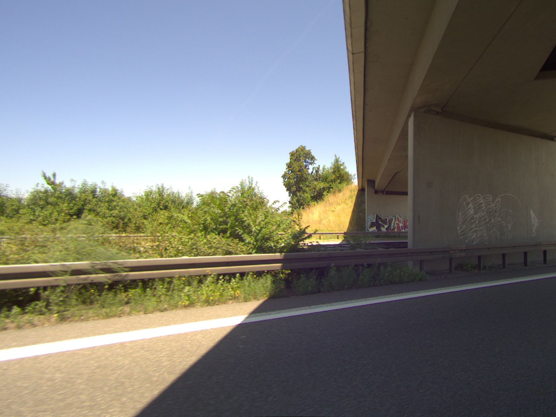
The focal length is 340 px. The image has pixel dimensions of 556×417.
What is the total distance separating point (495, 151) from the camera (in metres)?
11.6

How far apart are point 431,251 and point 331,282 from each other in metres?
3.55

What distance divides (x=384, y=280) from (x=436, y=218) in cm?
400

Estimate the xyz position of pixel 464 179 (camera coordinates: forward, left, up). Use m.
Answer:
(10.82, -6.06, 0.89)

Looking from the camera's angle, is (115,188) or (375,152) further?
(115,188)

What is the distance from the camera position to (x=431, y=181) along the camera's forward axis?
1006cm

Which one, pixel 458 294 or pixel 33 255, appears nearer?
pixel 33 255

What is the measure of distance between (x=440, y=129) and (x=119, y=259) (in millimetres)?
9398

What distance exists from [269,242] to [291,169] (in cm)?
4779

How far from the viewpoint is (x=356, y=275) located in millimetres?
7248

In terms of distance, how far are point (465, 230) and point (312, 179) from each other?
4261 cm

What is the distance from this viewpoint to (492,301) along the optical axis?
5.68m

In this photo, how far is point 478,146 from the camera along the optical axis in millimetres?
11186

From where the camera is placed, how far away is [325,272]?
7.17 m

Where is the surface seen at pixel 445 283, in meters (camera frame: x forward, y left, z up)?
(7.05, -3.53, -1.51)

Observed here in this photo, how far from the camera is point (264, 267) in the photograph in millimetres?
6637

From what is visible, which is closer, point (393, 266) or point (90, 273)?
point (90, 273)

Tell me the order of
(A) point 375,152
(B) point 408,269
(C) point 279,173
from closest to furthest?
1. (B) point 408,269
2. (A) point 375,152
3. (C) point 279,173

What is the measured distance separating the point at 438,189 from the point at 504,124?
16.3 feet

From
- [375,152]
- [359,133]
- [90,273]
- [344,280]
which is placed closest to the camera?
[90,273]

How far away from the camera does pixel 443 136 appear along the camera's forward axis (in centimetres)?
1029

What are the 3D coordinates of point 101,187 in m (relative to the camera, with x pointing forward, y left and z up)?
(29.98, 15.02, 1.70)

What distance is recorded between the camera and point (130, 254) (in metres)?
5.55
